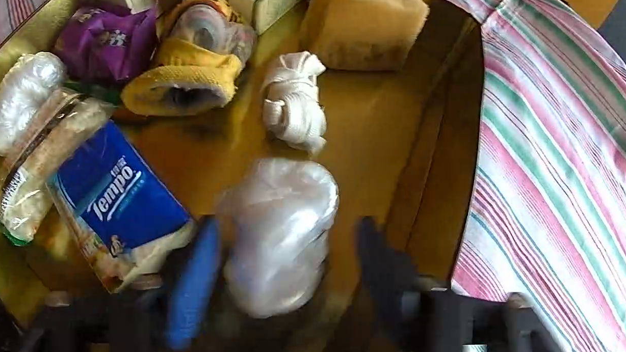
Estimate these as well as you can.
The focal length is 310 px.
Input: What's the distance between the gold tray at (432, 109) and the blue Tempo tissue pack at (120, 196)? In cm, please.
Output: 19.4 cm.
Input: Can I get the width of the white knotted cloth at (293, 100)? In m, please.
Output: 0.030 m.
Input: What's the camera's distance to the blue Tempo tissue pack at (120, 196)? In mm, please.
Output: 120 mm.
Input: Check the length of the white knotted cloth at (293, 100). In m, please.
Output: 0.051 m.
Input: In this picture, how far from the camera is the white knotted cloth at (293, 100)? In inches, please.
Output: 5.9 in.
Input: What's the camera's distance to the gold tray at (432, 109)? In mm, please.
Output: 199 mm.
